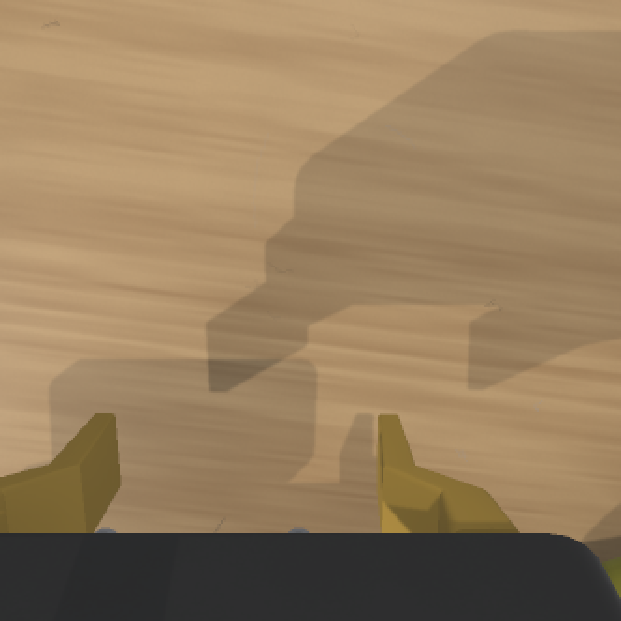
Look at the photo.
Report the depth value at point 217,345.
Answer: About 0.211 meters.
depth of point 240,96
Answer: Around 0.188 meters.
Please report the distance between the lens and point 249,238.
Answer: 0.200 meters, roughly.
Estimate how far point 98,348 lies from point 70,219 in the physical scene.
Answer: I get 0.039 meters.
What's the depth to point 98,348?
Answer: Roughly 0.212 meters.
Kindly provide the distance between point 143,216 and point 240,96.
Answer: Around 0.043 meters, point to point.
